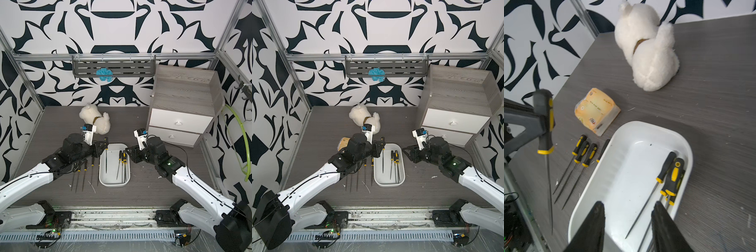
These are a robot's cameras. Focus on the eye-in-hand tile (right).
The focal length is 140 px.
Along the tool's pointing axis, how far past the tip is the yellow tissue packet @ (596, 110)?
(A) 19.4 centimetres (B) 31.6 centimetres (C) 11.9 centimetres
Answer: B
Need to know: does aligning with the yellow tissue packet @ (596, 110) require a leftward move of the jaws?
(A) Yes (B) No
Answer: A
